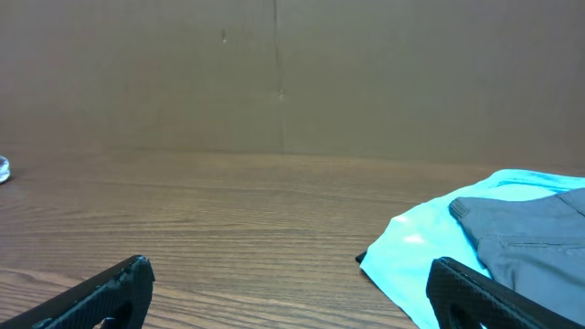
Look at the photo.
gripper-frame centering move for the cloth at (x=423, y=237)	17 cm right, 17 cm down
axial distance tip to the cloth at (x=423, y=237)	23 cm
